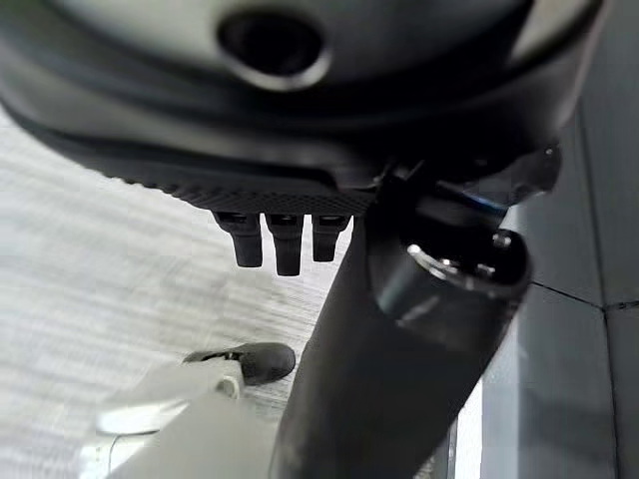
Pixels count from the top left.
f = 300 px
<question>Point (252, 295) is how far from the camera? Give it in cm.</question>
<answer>58.5 cm from the camera.</answer>
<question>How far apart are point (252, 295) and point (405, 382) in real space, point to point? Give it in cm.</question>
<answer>Roughly 56.0 cm in a straight line.</answer>
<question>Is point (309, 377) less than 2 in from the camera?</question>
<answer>No.</answer>
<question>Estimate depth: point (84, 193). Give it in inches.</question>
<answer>That's 21.9 in.</answer>
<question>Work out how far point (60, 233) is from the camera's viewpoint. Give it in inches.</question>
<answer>20.8 in or so.</answer>
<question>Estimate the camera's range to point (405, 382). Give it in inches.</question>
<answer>2.2 in or so.</answer>
